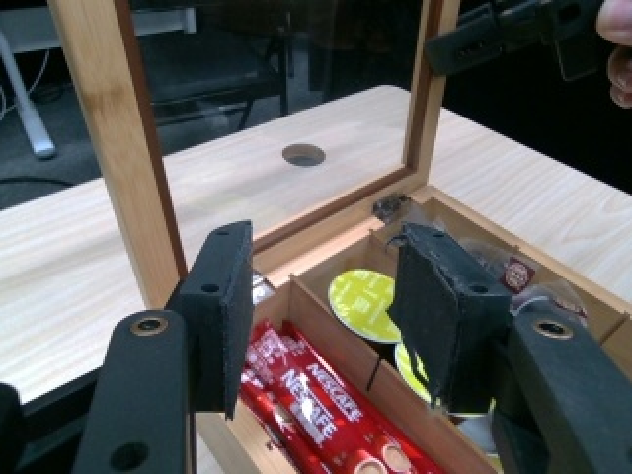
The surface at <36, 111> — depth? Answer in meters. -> Roughly 1.685 meters.
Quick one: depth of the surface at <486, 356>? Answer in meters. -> Roughly 0.076 meters.
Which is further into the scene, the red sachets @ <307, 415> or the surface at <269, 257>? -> The surface at <269, 257>.
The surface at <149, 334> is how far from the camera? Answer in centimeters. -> Roughly 6.6 centimeters.
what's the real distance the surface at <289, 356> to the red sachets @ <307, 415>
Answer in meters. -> Roughly 0.033 meters.
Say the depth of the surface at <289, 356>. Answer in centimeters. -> Roughly 23.2 centimeters.
